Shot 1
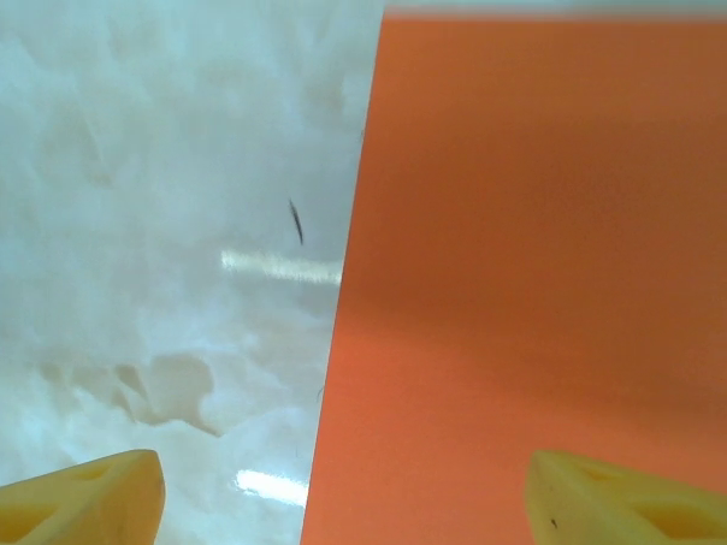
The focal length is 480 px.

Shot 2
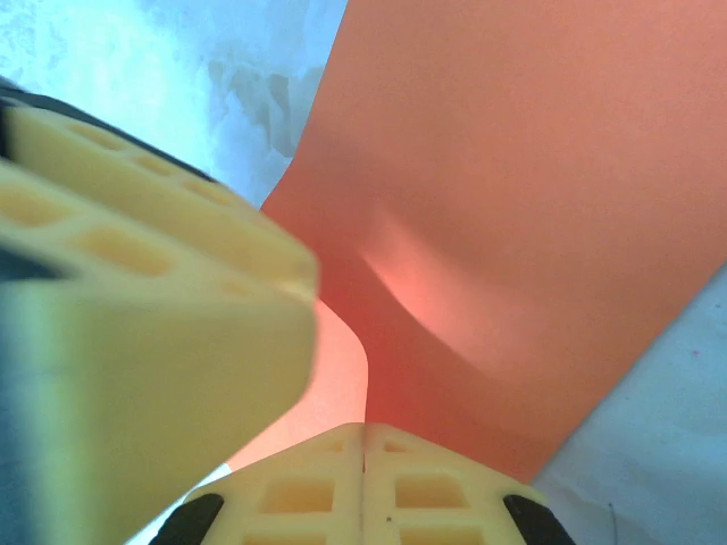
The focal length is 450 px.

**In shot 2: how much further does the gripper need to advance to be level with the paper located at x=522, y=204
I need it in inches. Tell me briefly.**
Looking down the gripper's axis, the fingertips are behind the paper located at x=522, y=204 by 0.5in.

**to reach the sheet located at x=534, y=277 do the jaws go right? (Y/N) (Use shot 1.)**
Y.

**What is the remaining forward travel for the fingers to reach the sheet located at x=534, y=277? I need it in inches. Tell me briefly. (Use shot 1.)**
Along the tool axis, the sheet located at x=534, y=277 sits beyond the tool tip by 1.8in.

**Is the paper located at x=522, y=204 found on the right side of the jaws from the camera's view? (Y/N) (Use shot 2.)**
Y.

